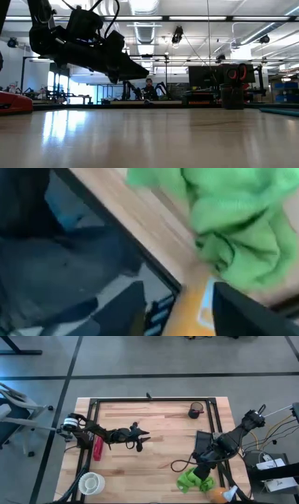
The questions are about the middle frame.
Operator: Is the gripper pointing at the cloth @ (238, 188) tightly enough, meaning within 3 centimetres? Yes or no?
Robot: no
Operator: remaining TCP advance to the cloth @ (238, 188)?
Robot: 17.5 centimetres
